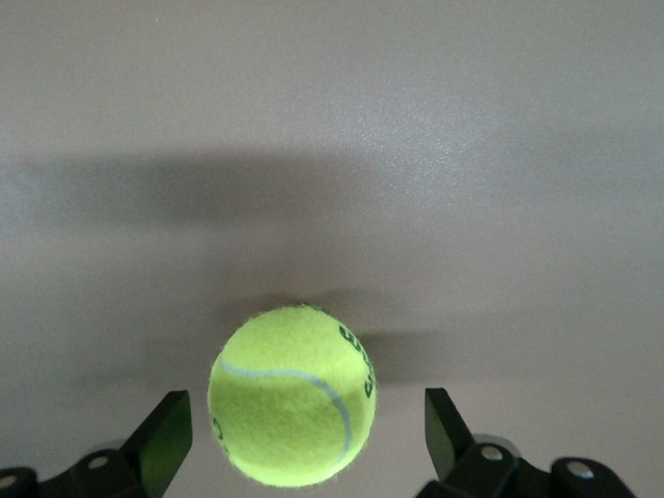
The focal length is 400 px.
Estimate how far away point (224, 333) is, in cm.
18.8
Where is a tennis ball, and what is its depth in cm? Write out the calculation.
Location: (292, 393)
Opposite edges: (253, 319), (331, 476)
Span in pixels = √((331 - 253)² + (476 - 319)²) = 175 px
Real span ≈ 6.5 cm
Depth = focal length · real span / span in pixels = 400 · 6.5 / 175 = 14.9 cm
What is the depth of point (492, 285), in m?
0.188
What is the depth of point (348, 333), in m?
0.164
